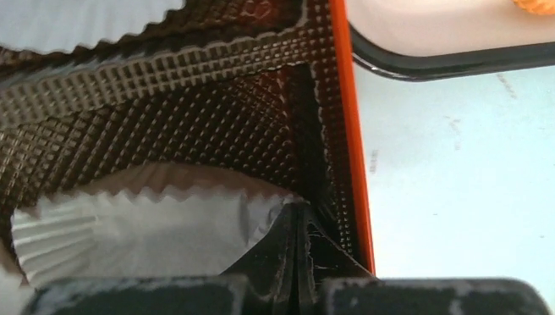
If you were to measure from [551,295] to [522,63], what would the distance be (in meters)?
0.15

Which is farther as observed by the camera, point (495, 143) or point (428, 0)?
point (495, 143)

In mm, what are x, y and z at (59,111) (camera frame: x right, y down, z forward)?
(-67, -14, 116)

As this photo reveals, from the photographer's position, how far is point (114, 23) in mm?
115

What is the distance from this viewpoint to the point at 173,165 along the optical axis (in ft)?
0.44

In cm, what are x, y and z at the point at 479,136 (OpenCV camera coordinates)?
(9.1, -0.9, 15.7)

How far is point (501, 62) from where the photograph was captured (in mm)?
143

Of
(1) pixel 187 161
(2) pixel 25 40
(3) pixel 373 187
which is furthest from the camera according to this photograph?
(3) pixel 373 187

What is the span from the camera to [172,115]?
128mm

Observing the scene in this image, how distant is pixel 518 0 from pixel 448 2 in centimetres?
2.7

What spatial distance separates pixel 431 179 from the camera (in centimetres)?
16.1

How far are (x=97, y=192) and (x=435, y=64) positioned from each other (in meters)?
0.14

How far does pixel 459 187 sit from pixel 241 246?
0.346 ft

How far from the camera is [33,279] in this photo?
137 millimetres

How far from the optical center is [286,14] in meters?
0.11

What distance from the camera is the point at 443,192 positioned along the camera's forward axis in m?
0.17

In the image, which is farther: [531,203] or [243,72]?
[531,203]

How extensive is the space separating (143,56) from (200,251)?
0.230 feet

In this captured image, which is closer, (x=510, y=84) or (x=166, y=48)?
(x=166, y=48)

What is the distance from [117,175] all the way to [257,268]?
0.08m

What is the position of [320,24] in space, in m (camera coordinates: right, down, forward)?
(0.013, -0.040, 0.111)

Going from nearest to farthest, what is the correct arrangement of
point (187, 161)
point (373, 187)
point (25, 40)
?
point (25, 40)
point (187, 161)
point (373, 187)

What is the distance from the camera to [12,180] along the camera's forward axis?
0.432 feet
